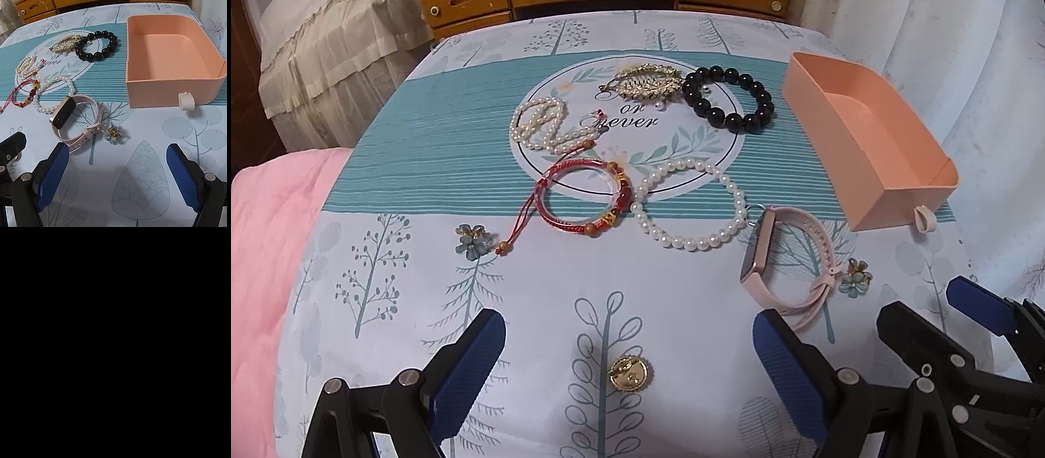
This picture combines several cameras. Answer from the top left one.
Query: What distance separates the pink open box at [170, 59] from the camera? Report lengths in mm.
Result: Roughly 230 millimetres.
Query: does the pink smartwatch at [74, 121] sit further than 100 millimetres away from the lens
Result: yes
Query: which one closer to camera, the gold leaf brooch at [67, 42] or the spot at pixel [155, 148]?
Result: The spot at pixel [155, 148] is closer.
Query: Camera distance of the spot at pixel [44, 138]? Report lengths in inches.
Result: Somewhere near 7.7 inches.
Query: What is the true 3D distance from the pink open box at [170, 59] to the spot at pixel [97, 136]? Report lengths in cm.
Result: Around 16.9 centimetres, point to point.
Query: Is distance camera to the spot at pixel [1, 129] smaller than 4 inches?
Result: no
